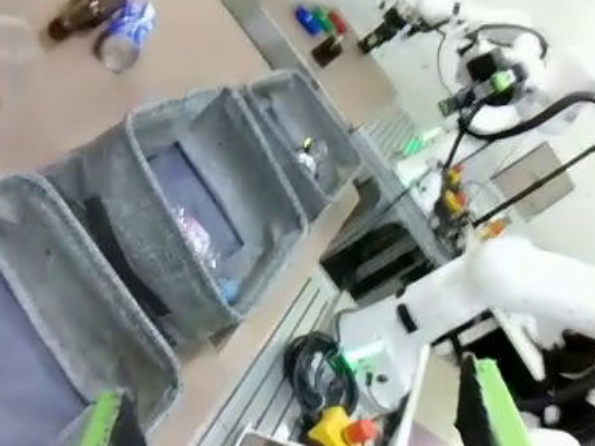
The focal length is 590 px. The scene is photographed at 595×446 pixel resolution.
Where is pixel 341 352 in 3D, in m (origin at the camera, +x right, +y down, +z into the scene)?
(0.080, 0.232, 1.034)

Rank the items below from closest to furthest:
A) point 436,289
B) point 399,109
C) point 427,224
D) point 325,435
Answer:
point 325,435 < point 436,289 < point 427,224 < point 399,109

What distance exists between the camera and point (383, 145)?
7.038 ft

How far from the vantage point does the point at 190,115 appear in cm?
66.1

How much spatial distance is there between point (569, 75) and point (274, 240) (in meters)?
0.577

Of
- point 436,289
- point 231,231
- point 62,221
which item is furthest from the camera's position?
point 436,289

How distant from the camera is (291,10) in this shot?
2122 millimetres

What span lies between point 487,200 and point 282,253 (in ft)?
5.988

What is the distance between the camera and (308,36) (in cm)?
210.5

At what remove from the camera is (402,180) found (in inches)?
79.32

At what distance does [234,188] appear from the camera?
76.9 cm

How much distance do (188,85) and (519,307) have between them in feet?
2.123

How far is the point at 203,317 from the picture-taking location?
52.5 centimetres

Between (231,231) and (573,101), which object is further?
(573,101)

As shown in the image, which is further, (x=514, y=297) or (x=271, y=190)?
(x=514, y=297)

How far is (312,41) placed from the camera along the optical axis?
2.103m

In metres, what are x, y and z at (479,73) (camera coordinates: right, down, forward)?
(0.280, -0.229, 0.857)

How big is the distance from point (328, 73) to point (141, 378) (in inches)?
68.29

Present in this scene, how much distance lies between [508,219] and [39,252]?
6.913 feet

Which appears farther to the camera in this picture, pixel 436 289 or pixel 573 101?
pixel 436 289

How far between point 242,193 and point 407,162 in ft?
4.528

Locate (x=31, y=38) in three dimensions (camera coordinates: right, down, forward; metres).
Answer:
(-0.310, -0.219, 0.619)

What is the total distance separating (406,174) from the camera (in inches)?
80.36
